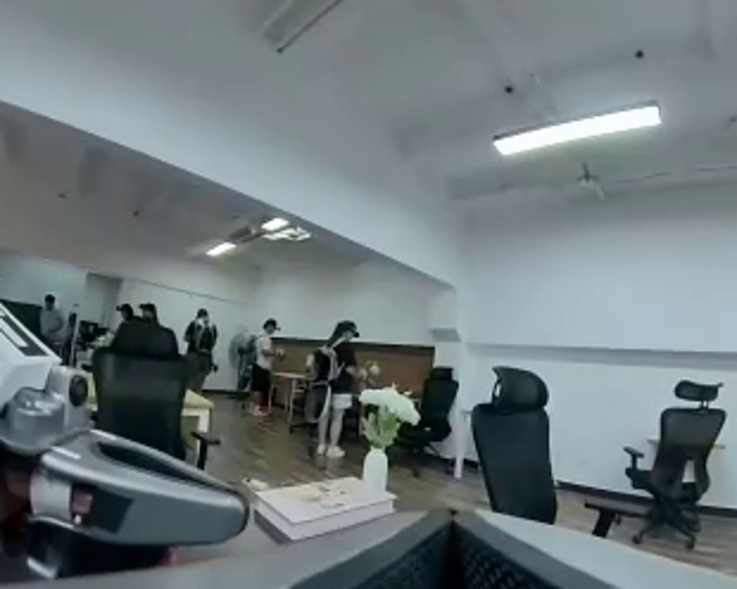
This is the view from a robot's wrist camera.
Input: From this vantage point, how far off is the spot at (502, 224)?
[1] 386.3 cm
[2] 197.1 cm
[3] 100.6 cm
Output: 1
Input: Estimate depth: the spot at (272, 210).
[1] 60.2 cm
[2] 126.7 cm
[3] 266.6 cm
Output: 3
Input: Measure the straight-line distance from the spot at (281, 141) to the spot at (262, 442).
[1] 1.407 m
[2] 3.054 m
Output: 2
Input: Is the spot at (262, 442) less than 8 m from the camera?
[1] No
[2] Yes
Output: 2
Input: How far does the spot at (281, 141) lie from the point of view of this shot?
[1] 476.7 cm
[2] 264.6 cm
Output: 2
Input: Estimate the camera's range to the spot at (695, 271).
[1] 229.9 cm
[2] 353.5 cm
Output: 1
